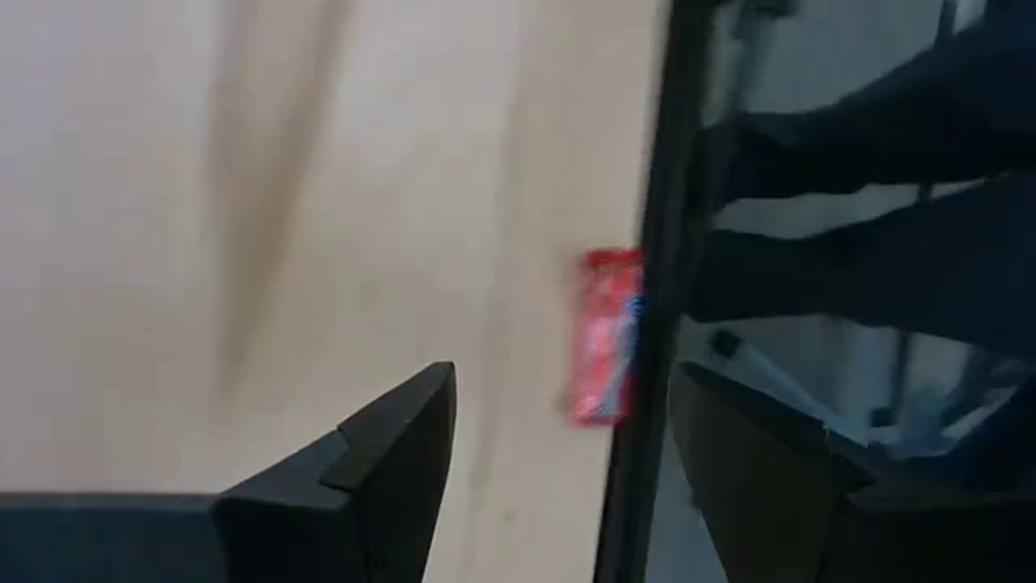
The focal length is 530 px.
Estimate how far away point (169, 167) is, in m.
0.136
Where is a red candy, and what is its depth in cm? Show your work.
Location: (607, 336)
Opposite edges: (597, 425), (613, 249)
Span in the image = √((613 - 597)² + (425 - 249)²) = 177 px
Physical span ≈ 6.3 cm
Distance = focal length · physical span / span in the image = 530 · 6.3 / 177 = 18.9 cm
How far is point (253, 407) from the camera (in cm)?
14.8
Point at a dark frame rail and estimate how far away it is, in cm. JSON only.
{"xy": [648, 276], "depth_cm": 19.0}
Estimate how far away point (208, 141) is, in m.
0.139
